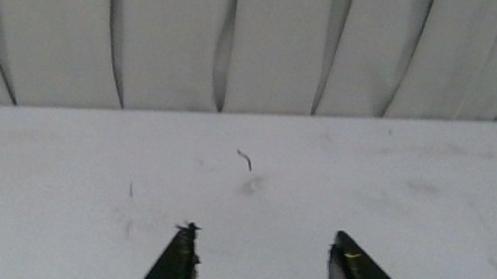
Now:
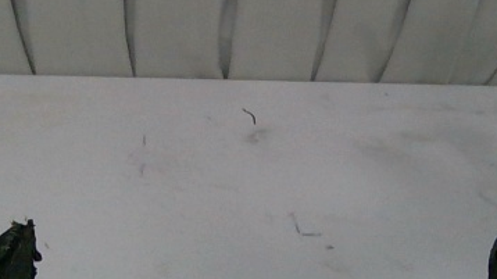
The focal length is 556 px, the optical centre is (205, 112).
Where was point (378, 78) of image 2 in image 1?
[382, 112]
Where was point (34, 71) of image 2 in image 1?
[14, 102]
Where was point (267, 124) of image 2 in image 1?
[263, 170]
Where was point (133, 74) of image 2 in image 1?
[121, 106]
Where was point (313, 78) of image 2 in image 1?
[313, 112]
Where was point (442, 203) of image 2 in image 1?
[450, 271]
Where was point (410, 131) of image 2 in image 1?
[416, 178]
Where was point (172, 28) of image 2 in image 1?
[163, 61]
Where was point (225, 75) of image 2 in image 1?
[219, 108]
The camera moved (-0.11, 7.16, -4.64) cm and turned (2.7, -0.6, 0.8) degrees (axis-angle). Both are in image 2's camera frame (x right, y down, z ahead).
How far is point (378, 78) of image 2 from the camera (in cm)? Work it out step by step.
Match in image 1: (382, 112)
Lens distortion: small
Without the rotation = (382, 112) rotated by (-2.7, 0.6, -0.8) degrees = (389, 136)
Parallax in y = 136 - 78 = 58 px
Pixels from centre = 136 - 112 = 24 px
Depth = (focal length × move down - pixels from centre × move ahead) / parallax = (556 × 7.16 - 24 × (-4.64)) / 58 = (3980.96 - (-111.36)) / 58 = 4092.32 / 58 = 70.6 cm
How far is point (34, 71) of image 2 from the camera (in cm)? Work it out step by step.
Match in image 1: (14, 102)
Lens distortion: small
Without the rotation = (14, 102) rotated by (-2.7, 0.6, -0.8) degrees = (20, 131)
Parallax in y = 131 - 71 = 60 px
Pixels from centre = 131 - 112 = 19 px
Depth = (focal length × move down - pixels from centre × move ahead) / parallax = (556 × 7.16 - 19 × (-4.64)) / 60 = (3980.96 - (-88.16)) / 60 = 4069.12 / 60 = 67.8 cm
